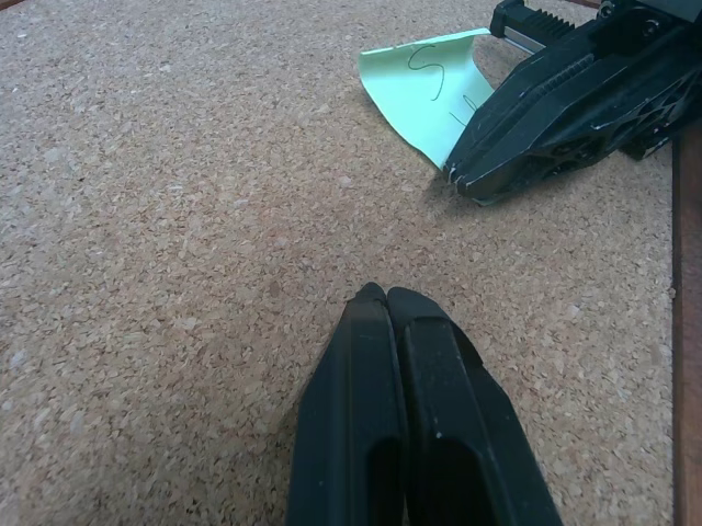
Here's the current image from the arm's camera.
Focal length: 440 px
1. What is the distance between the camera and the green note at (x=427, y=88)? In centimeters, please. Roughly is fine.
16 centimeters or so.
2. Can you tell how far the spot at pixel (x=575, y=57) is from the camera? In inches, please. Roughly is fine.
The spot at pixel (x=575, y=57) sits about 5 inches away.
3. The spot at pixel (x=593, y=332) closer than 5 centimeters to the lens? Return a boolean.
false
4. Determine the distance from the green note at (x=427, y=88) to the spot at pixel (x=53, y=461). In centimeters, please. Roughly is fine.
15 centimeters
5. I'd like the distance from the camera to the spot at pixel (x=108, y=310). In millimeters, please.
Around 100 millimeters.
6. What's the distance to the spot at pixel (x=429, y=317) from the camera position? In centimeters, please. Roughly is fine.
It's about 8 centimeters away.
